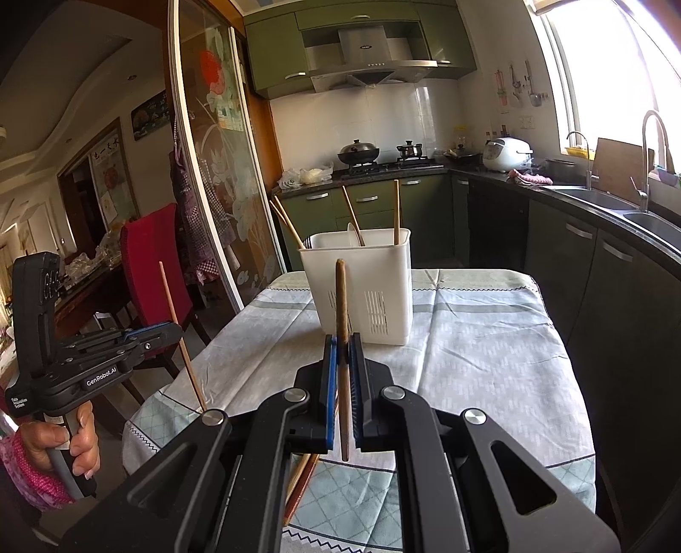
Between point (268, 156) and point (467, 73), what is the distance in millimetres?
1848

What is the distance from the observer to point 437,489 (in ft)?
0.136

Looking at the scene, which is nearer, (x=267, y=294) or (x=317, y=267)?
(x=317, y=267)

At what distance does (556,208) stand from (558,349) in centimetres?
72.2

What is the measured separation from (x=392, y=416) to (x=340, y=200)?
1778mm

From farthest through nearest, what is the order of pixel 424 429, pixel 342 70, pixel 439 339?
1. pixel 342 70
2. pixel 439 339
3. pixel 424 429

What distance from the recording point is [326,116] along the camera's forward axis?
6.305ft

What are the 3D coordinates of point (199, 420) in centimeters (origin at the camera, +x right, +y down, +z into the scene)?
(-4.2, 4.2, 6.2)

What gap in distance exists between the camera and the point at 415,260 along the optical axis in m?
1.964

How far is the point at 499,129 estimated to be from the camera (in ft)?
4.801

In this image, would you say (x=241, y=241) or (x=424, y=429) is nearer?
(x=424, y=429)

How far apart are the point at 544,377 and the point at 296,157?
2283 mm

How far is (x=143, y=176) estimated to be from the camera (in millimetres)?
2093

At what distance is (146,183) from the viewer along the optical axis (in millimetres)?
2134

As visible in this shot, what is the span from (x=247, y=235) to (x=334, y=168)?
1137mm

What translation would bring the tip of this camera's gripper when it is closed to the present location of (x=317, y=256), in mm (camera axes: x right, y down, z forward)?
(-28, -67, 204)

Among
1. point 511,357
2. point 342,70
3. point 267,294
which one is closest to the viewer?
point 511,357

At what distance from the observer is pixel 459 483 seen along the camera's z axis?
0.053 meters

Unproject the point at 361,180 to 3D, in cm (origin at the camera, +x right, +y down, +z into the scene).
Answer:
(15.3, -67.9, 168.1)

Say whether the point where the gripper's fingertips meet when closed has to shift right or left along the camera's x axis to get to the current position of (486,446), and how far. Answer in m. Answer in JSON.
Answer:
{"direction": "right", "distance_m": 0.039}

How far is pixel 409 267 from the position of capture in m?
0.332

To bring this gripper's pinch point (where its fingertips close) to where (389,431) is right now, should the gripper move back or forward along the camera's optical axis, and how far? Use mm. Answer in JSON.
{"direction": "back", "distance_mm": 61}

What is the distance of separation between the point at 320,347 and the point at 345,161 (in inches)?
69.59

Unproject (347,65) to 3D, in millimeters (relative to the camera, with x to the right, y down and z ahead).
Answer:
(66, -1504, 1374)

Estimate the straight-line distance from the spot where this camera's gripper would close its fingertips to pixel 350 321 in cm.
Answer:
24.2

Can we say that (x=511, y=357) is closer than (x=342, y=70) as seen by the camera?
Yes

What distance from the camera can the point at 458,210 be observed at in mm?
1649
